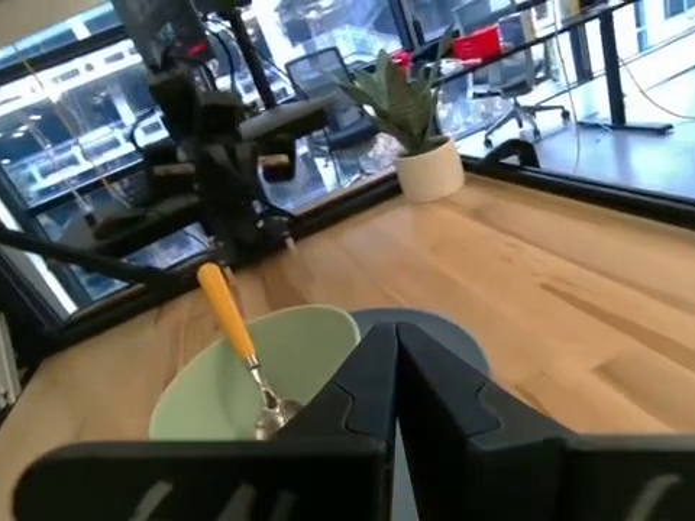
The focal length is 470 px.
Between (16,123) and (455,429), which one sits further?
(16,123)

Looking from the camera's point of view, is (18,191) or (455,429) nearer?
(455,429)

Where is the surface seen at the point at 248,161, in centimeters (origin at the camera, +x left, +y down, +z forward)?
(12.0, -12.1, 57.5)

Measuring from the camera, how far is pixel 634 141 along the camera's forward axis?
9.051ft

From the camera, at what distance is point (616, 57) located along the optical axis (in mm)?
2783

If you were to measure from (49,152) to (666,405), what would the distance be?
11.862 feet

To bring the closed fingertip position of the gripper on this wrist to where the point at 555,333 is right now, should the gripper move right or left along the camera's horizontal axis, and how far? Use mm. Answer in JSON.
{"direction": "right", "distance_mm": 152}

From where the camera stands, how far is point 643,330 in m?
0.34

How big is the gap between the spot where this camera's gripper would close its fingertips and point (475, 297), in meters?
0.36

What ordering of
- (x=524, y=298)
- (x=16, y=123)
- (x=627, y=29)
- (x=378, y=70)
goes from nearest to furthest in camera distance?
(x=524, y=298) < (x=378, y=70) < (x=16, y=123) < (x=627, y=29)

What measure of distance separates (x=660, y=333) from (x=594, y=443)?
1.180 feet

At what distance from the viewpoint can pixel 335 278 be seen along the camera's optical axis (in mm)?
599

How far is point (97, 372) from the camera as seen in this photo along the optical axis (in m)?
0.60

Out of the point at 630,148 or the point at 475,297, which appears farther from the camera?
the point at 630,148

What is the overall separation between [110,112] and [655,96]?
11.948ft

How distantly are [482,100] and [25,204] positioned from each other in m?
3.19

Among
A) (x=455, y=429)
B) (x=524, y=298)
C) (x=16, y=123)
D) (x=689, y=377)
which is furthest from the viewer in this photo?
(x=16, y=123)

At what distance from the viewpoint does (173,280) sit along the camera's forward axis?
743 mm

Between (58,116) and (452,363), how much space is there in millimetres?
3633

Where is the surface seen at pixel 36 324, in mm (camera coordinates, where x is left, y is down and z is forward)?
(466, 96, 706)

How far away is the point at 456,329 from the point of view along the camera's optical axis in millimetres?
366

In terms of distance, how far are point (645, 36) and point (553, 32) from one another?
1.89 metres

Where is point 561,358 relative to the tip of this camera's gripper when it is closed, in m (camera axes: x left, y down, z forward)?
(-0.145, 0.053, 0.234)

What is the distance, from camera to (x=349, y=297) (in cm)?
54.2

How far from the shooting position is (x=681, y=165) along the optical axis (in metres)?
2.29

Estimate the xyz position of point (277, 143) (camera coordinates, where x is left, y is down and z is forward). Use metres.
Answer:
(0.094, -0.157, 0.636)

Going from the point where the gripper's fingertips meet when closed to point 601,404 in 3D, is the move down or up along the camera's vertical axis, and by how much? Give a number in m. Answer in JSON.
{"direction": "down", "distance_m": 0.073}
